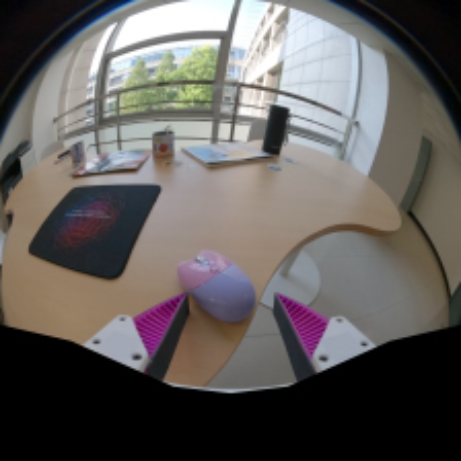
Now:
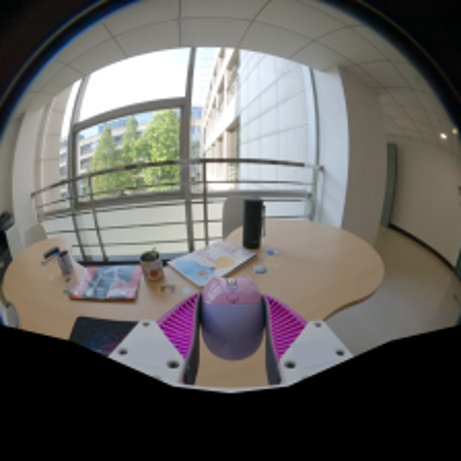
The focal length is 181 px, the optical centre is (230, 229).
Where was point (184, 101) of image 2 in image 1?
[225, 34]
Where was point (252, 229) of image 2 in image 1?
[274, 134]
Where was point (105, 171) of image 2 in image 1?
[135, 88]
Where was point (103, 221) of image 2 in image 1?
[127, 133]
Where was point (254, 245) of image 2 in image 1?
[273, 151]
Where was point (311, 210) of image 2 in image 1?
[340, 157]
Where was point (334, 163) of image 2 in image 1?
[370, 122]
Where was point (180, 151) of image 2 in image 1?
[215, 77]
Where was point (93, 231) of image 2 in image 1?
[114, 143]
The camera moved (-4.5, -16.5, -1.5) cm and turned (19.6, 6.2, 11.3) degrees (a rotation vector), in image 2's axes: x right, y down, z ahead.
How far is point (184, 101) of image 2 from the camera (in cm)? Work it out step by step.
Match in image 1: (225, 34)
Lens distortion: too large to triangulate
Depth by eye ≈ 147.7 cm
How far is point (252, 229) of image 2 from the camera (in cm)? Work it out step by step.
Match in image 1: (274, 134)
Lens distortion: too large to triangulate
Depth by eye ≈ 74.4 cm
